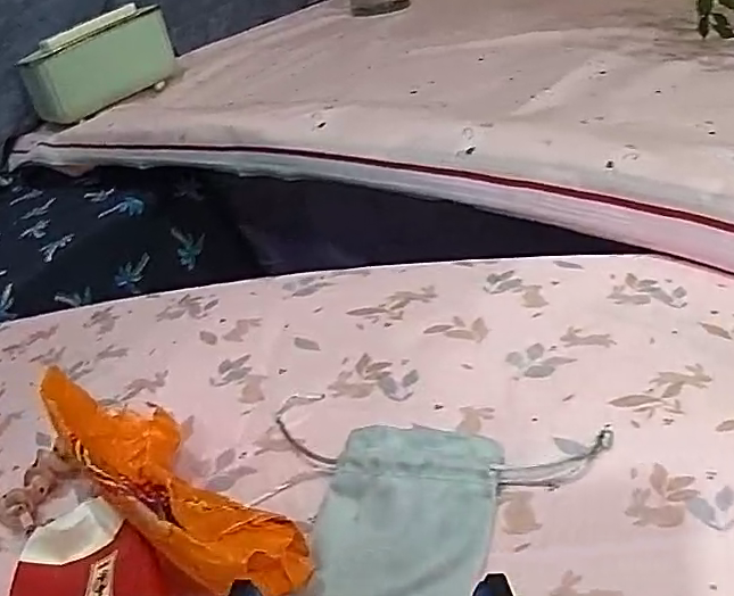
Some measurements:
[request] Estimate the distance between the camera and the spot at pixel column 572, row 548.
[reply] 24.7 cm
[request] Estimate the distance between the camera and the spot at pixel column 104, row 222.
[reply] 73.5 cm
[request] Estimate the distance between the camera and the spot at pixel column 509, row 367.
[reply] 34.5 cm
[request] Estimate the distance between the camera and the spot at pixel column 722, row 199.
[reply] 37.5 cm
[request] Estimate the distance between the camera and the spot at pixel column 700, row 68.
[reply] 60.1 cm
[request] Estimate the distance between the camera and the spot at pixel column 26, row 513.
[reply] 30.4 cm
[request] Give me the direct distance from the spot at pixel column 156, row 150 to the spot at pixel column 572, row 548.
[reply] 61.0 cm
[request] Find the depth of the spot at pixel column 156, row 150.
[reply] 71.5 cm
